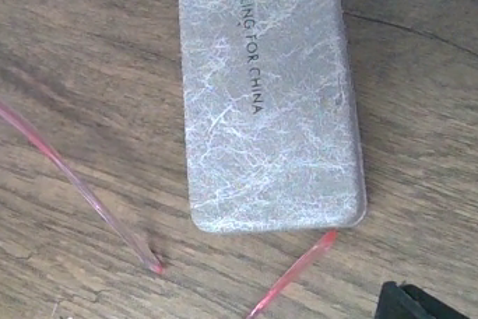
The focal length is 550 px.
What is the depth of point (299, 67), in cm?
21.1
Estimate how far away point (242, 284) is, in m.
0.239
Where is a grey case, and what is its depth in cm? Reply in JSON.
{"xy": [276, 162], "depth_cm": 20.8}
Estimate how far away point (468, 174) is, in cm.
21.2
